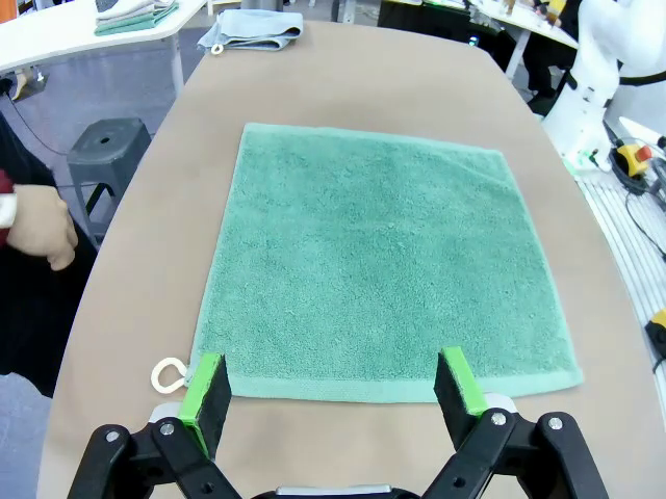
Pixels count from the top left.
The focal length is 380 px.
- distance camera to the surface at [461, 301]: 0.334 metres
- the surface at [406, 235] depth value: 0.375 metres
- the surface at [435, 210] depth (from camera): 0.402 metres
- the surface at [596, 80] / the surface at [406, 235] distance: 0.627 metres
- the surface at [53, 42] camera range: 0.686 metres
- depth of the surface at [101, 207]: 1.445 metres
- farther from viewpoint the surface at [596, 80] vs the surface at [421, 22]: The surface at [421, 22]
